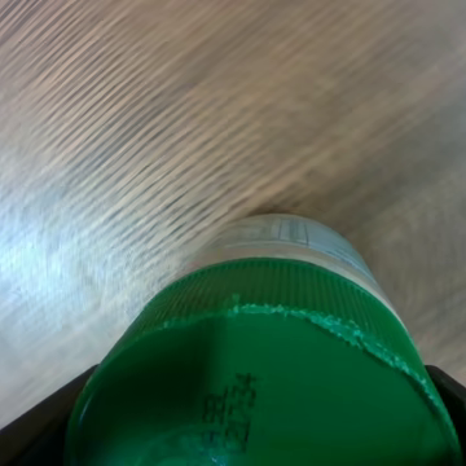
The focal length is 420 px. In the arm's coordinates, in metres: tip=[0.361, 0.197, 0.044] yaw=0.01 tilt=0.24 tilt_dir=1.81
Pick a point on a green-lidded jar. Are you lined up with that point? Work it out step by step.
Green-lidded jar: pixel (262, 369)
Going straight down, the gripper lands at: (274, 300)
Error right in the picture ~ 0.001 m
Error up in the picture ~ 0.019 m, ignoring height (the point only appears below the landing spot because of the viewpoint)
Picture right, in the arm's axes = (cos(yaw), sin(yaw)) = (cos(0.01), sin(0.01)) = (1.000, 0.010)
Picture up, in the arm's axes = (-sin(yaw), cos(yaw)) = (-0.010, 1.000)
Move = error right * picture right + error up * picture up = 0.001 * (1.000, 0.010) + 0.019 * (-0.010, 1.000) = (0.001, 0.019) m
Target = tip + move = (0.361, 0.197) + (0.001, 0.019) = (0.362, 0.216) m
Length of the move = sqrt(0.001**2 + 0.019**2) = 0.019 m
Lined up (within 0.02 m)? 0.019 < 0.02, so yes
